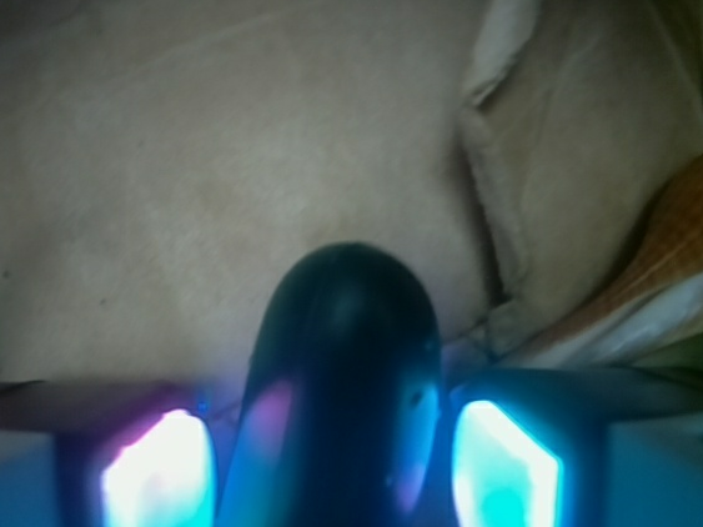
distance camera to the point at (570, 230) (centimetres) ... 6.6
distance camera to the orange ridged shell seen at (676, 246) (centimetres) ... 5.9
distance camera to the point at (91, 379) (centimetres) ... 6.0
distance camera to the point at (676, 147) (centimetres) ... 6.9
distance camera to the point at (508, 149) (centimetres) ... 6.4
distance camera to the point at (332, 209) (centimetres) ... 6.6
